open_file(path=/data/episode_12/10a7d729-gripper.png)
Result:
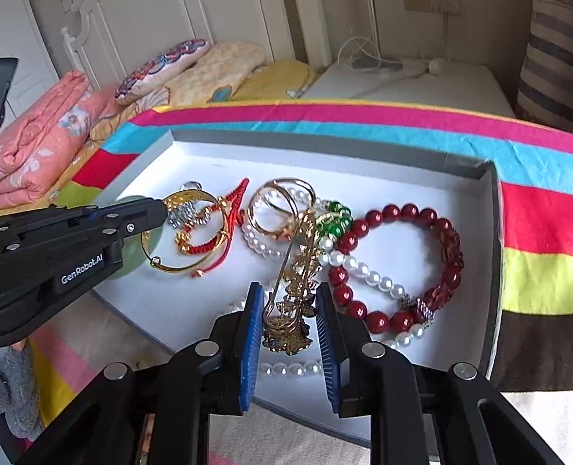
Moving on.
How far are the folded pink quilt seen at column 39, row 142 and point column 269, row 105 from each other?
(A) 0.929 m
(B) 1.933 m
(A)
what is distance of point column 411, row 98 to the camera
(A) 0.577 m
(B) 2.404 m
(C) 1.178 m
(A)
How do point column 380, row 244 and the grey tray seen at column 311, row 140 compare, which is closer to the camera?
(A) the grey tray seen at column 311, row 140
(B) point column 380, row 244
(B)
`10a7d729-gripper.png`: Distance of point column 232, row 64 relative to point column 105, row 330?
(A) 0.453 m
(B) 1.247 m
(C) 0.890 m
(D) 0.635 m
(C)
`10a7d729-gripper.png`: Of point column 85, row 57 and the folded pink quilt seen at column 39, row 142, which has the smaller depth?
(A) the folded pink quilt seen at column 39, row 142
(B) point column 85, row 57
(A)
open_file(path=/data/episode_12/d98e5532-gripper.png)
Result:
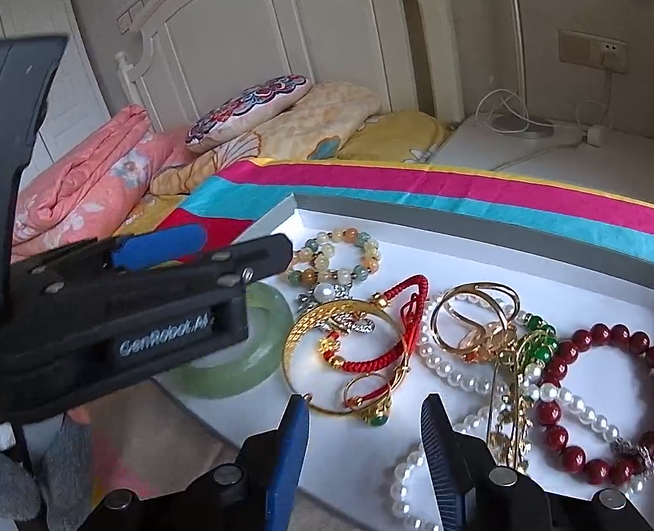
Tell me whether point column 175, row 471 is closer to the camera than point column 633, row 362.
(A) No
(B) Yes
(A)
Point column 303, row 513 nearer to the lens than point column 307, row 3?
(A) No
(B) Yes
(B)
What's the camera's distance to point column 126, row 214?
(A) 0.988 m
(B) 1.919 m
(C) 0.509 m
(A)
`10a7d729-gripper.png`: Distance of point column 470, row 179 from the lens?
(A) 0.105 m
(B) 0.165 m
(B)
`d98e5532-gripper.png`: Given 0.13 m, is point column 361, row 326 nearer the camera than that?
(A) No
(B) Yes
(A)
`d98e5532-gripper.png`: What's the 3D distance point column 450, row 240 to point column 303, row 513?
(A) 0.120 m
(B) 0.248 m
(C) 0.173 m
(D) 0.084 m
(C)
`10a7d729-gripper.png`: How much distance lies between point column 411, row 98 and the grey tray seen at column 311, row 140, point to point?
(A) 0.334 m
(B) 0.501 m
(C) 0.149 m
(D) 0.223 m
(B)
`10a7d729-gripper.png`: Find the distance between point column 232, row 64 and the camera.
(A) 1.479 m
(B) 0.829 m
(B)
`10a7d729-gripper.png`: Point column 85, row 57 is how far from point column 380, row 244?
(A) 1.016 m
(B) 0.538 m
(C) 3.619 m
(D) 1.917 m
(D)
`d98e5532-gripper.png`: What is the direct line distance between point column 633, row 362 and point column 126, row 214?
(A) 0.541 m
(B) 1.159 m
(B)
